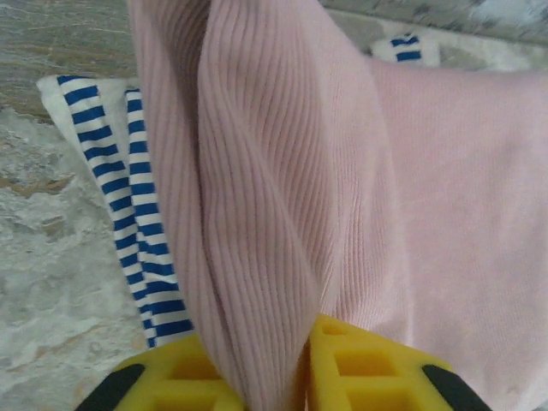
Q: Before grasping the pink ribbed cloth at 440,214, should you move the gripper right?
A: Yep
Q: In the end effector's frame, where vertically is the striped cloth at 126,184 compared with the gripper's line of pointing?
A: 0.8 cm up in the wrist view.
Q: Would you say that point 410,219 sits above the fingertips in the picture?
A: Yep.
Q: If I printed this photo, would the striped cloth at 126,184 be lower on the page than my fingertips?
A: Nope.
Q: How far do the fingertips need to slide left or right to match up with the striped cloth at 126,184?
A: 8.0 cm to the left.
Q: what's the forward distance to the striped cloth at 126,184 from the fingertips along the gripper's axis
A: About 9.0 cm along the axis.
